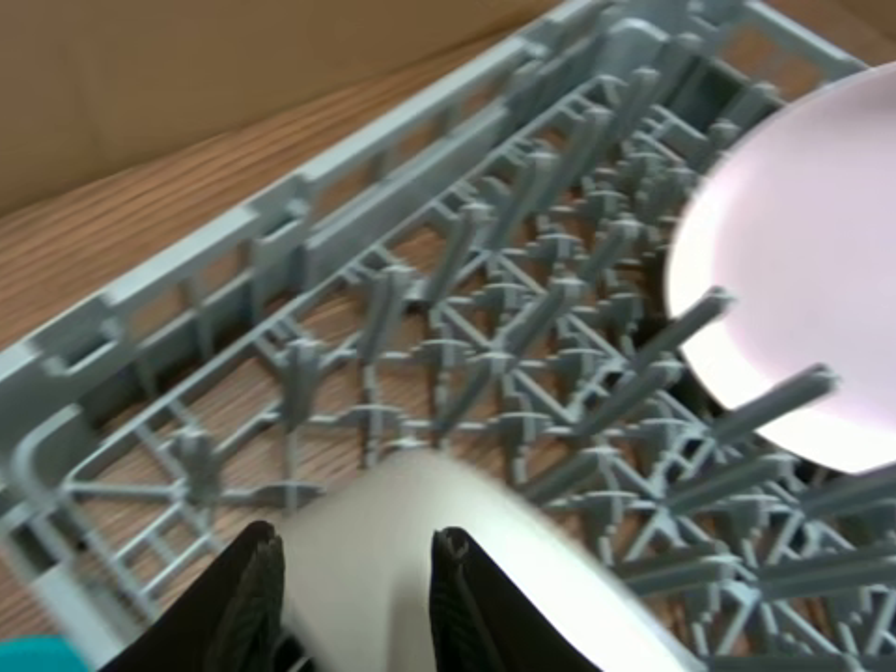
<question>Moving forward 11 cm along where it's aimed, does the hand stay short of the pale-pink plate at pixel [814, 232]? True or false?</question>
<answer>true</answer>
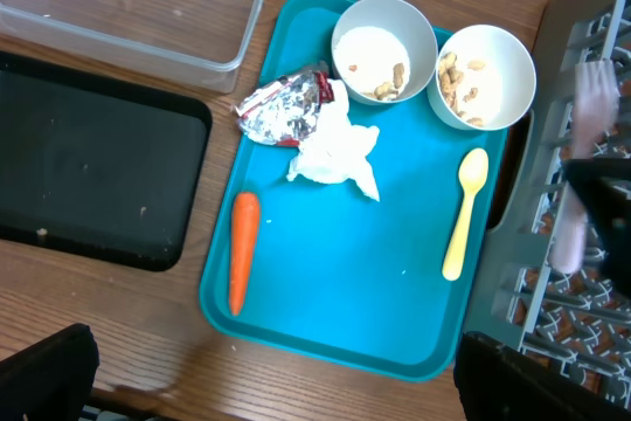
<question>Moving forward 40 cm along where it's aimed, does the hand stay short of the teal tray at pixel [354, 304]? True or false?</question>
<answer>false</answer>
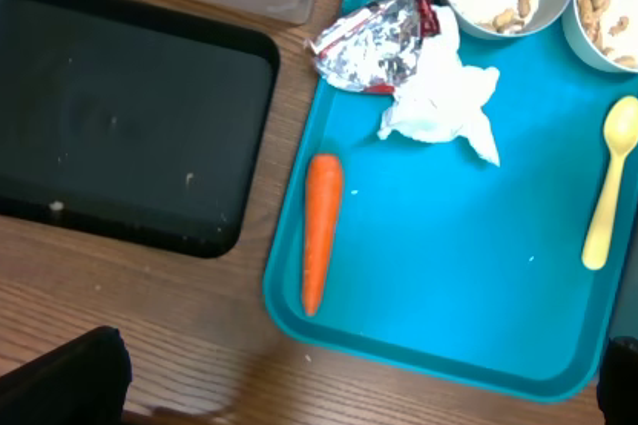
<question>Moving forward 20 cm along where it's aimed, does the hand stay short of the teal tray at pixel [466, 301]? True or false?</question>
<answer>true</answer>
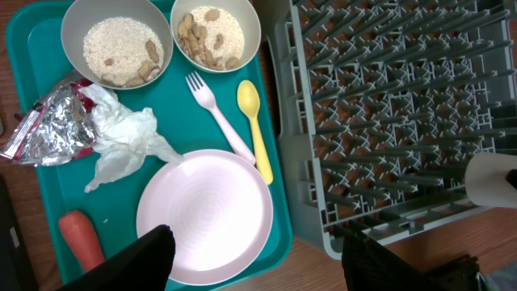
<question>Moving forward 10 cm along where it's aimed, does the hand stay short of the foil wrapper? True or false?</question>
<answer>true</answer>
